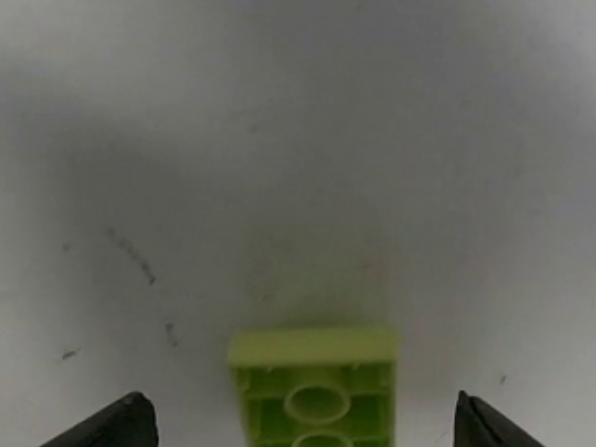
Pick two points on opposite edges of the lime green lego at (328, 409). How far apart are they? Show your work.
Actual size ~ 3.1 cm
Edge pixels: (242, 412), (392, 407)
Size in the image = sqrt((392 - 242)**2 + (412 - 407)**2) = 150 px
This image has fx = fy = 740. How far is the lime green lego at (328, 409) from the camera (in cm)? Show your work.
Depth = focal length * actual size / size in the image = 740 * 3.1 / 150 = 15.3 cm
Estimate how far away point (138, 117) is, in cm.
12.5
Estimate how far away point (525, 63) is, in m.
0.119
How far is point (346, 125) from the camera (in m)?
0.127
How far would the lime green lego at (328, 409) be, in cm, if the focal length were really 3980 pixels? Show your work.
Depth = focal length * actual size / size in the image = 3980 * 3.1 / 150 = 82.3 cm
